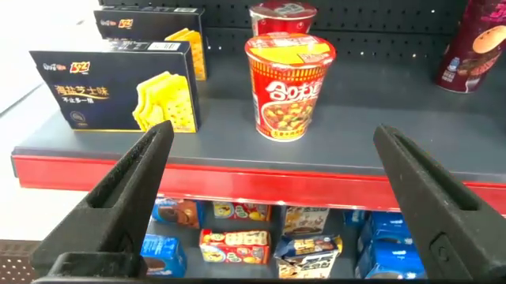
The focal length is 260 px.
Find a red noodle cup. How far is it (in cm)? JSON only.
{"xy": [290, 57], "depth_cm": 24.1}
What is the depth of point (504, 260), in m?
0.062
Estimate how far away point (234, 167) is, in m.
0.279
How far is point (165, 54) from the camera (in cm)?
25.7
